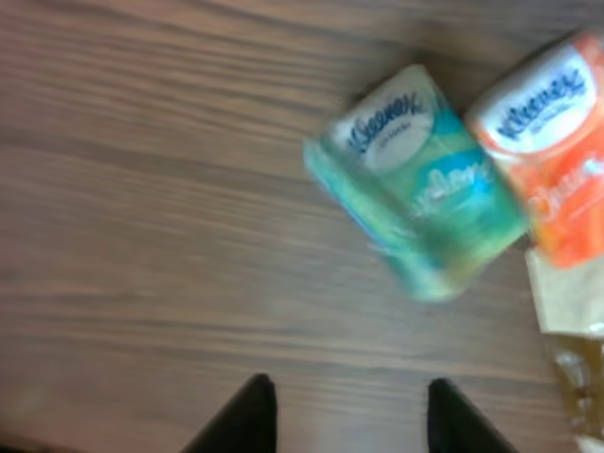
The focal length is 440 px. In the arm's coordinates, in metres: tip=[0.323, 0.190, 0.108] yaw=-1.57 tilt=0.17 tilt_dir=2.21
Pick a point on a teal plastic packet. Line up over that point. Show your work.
Teal plastic packet: pixel (398, 161)
Spot straight below the gripper: (393, 225)
Error right in the picture: about 0.001 m
Error up in the picture: about 0.024 m
Picture right, in the arm's axes = (cos(yaw), sin(yaw)) = (cos(-1.57), sin(-1.57)) = (0.001, -1.000)
Picture up, in the arm's axes = (-sin(yaw), cos(yaw)) = (1.000, 0.001)
Move = error right * picture right + error up * picture up = 0.001 * (0.001, -1.000) + 0.024 * (1.000, 0.001) = (0.024, -0.001) m
Target = tip + move = (0.323, 0.190) + (0.024, -0.001) = (0.347, 0.189) m
Distance to move = sqrt(0.024^2 + (-0.001)^2) = 0.024 m
Lined up already (within 0.02 m)? 0.024 >= 0.02, so no
